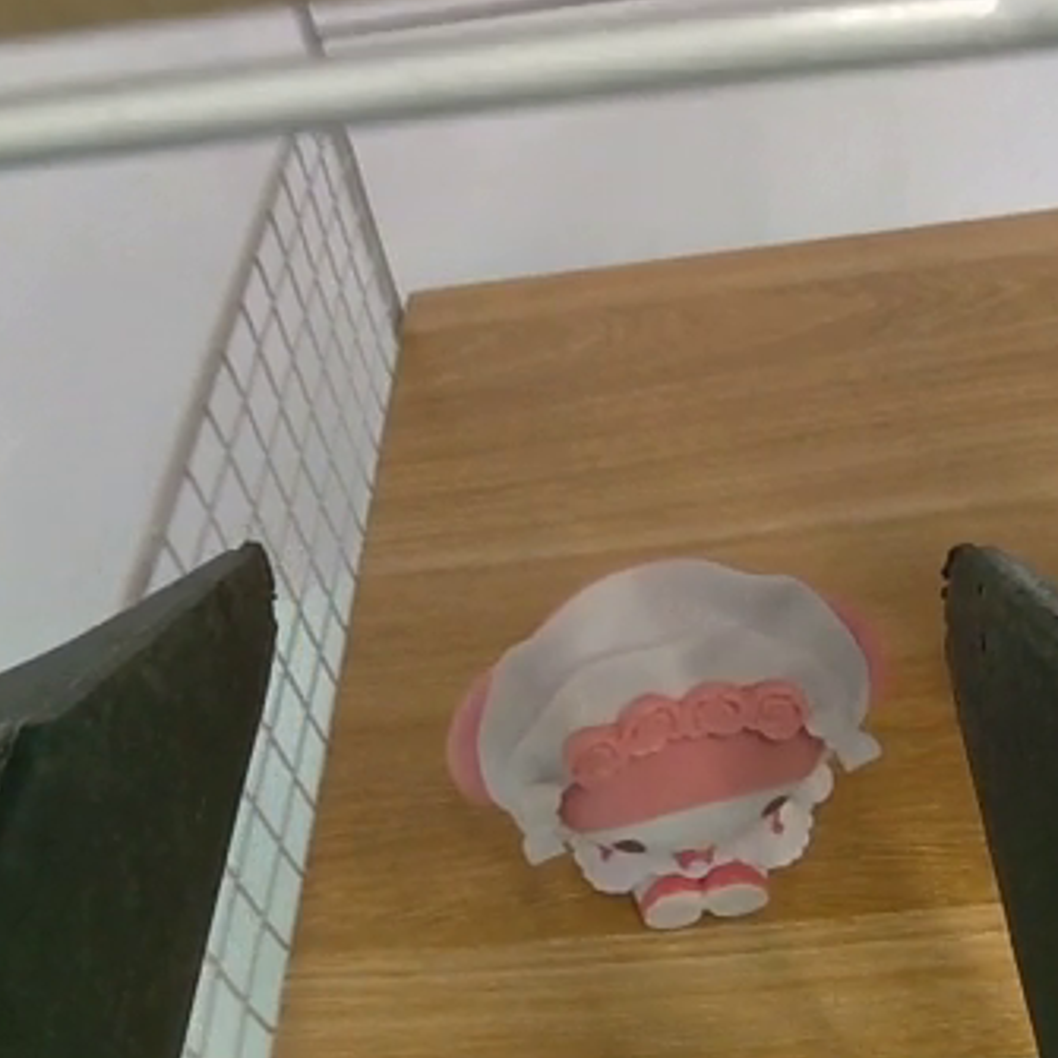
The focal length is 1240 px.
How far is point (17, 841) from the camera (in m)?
0.087
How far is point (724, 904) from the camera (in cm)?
18.0
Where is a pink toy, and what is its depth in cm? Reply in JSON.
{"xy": [658, 737], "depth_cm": 14.9}
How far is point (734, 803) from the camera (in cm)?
15.6
